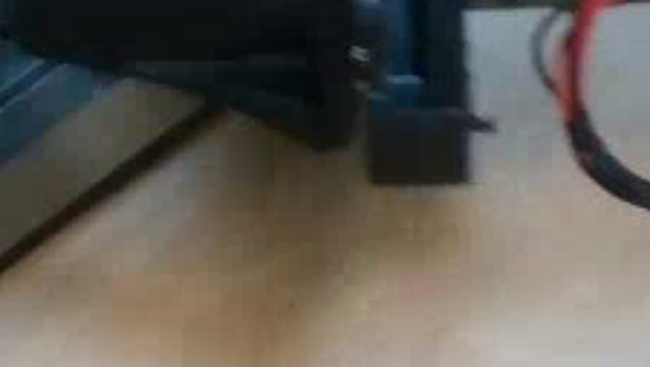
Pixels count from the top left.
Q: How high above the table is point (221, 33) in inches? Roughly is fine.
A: Its height is 5 inches.
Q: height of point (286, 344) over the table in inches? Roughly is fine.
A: It's 0 inches up.
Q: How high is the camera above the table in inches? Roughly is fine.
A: The camera is at 15 inches.
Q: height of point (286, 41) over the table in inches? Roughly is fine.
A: Its height is 5 inches.
